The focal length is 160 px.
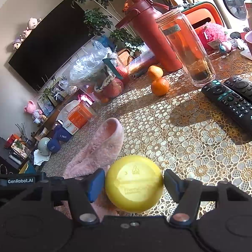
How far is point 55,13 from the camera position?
1.42m

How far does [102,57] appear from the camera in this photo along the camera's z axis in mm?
574

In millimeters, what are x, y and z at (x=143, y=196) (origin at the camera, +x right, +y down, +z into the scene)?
(13, 53, 111)

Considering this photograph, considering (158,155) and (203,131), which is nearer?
(203,131)

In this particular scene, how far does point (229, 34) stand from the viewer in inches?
13.70

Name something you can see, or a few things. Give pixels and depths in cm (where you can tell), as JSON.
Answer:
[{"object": "round yellow container", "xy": [134, 183], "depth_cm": 11.4}, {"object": "tall clear glass jar", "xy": [189, 48]}, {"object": "orange box", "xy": [200, 13], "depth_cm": 38.1}, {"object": "red flask", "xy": [151, 33], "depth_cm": 39.1}]

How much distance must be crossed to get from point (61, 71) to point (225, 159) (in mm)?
2157

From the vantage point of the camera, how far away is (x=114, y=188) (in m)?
0.11

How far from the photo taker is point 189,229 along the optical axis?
0.05 metres

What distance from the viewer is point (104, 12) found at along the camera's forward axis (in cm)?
147.8

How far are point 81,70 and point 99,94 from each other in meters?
0.14

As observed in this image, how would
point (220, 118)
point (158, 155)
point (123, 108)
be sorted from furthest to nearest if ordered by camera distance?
point (123, 108), point (158, 155), point (220, 118)

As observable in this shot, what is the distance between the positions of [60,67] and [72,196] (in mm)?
2125

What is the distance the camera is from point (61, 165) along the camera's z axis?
54.4cm

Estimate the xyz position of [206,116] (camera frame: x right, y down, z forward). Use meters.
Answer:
(0.143, -0.019, 0.256)

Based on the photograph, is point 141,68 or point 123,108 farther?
point 141,68

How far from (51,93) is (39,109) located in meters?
0.36

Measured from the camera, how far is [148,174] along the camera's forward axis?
0.388 ft
